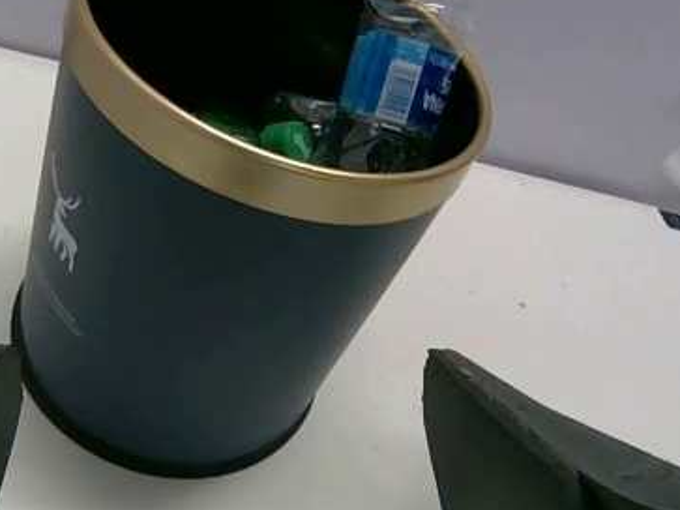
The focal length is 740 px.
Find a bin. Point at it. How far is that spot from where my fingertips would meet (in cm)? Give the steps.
Where the fingertips would meet: pixel (217, 365), depth ≈ 14.9 cm
Bin: pixel (206, 270), depth ≈ 34.0 cm
Ahead = object depth - fingertip depth = 34.0 - 14.9 = 19.1 cm
Right of the fingertips ≈ -1.2 cm
Down from the fingertips ≈ -2.2 cm
Distance = √(ahead² + right² + down²) = √(19.1² + (-1.2)² + (-2.2)²) = 19.3 cm
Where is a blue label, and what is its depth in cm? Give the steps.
Location: (398, 77)
Edges: (348, 65), (449, 95)
Apparent size = √((449 - 348)² + (95 - 65)²) = 105 px
Actual size ≈ 5.6 cm
Distance from the camera = focal length · actual size / apparent size = 740 · 5.6 / 105 = 39.5 cm
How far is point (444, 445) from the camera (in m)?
0.133
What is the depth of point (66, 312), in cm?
41.5
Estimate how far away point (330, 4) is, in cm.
45.8
